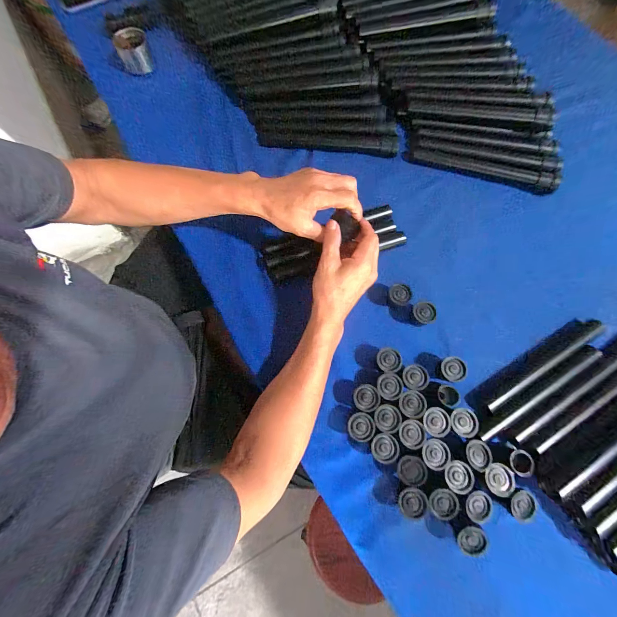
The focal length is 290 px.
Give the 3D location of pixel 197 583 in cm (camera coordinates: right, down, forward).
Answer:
(-9.0, 22.1, 23.3)

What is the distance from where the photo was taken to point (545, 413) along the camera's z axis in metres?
0.392

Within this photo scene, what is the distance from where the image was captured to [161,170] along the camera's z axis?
37.4 cm

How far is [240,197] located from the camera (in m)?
0.375

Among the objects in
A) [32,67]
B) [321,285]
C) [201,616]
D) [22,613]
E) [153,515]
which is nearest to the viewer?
[22,613]

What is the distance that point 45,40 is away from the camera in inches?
44.25

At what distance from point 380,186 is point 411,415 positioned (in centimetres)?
40.5

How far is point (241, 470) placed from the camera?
331mm

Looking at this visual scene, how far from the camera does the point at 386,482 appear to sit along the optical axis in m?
0.369

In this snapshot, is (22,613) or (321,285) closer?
(22,613)

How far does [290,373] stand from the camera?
369mm

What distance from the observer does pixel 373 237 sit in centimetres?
36.9

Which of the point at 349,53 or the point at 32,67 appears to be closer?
the point at 349,53

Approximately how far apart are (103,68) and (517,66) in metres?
0.815

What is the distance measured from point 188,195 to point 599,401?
2.025 ft

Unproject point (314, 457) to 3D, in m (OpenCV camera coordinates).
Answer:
(0.008, 0.209, 0.406)

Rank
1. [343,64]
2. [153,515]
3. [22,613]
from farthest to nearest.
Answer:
[343,64], [153,515], [22,613]

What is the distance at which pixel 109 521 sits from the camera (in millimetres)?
201

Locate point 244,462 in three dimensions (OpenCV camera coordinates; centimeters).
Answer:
(-7.5, 18.0, 33.8)

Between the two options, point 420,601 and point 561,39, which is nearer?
point 420,601

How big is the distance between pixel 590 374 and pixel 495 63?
56.0 centimetres

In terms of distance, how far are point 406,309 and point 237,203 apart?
0.291 meters

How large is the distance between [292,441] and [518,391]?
0.319m
